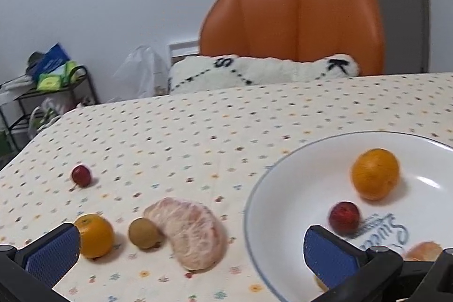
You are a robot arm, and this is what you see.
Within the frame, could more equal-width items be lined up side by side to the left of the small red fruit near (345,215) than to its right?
yes

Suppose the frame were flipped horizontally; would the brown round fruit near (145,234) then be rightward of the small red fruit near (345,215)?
yes

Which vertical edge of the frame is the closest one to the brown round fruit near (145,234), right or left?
left

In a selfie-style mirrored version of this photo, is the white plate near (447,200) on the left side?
yes

